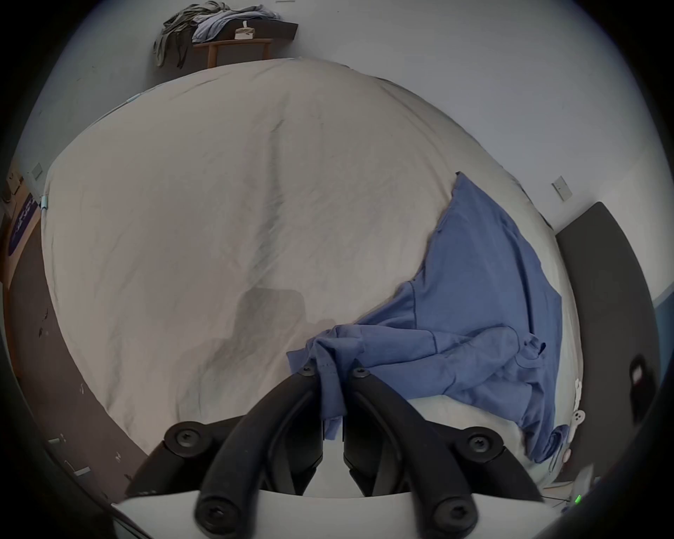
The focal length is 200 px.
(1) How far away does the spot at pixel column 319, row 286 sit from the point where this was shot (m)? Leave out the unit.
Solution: 0.161
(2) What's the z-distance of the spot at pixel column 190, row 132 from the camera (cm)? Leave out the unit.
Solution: 19.8
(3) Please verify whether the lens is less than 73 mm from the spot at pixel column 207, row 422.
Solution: no
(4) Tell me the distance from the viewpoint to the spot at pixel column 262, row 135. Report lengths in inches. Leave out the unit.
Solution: 9.0
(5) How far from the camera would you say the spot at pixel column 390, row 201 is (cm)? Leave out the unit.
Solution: 23.8
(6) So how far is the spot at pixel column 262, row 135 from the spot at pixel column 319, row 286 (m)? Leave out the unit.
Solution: 0.236
